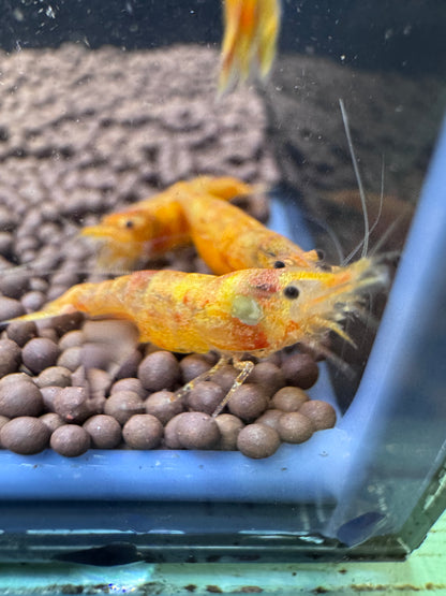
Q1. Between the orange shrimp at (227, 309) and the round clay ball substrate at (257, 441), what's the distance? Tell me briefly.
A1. The distance is about 0.4 in.

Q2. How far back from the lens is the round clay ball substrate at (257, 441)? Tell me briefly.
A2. It's about 1.9 in away.

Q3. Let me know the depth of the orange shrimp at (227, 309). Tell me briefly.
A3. It's roughly 2.2 in from the lens.

